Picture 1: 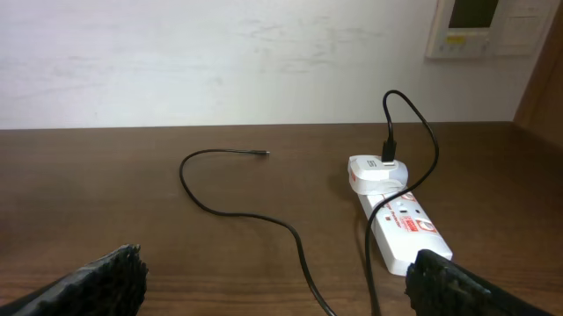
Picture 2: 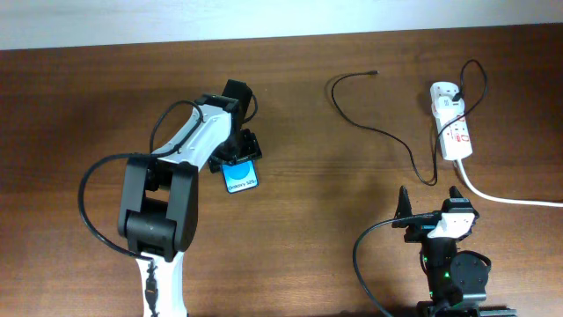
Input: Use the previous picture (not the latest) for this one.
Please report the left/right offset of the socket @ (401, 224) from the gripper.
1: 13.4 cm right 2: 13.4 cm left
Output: 1
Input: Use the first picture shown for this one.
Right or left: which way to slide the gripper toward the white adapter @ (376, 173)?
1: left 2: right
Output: 2
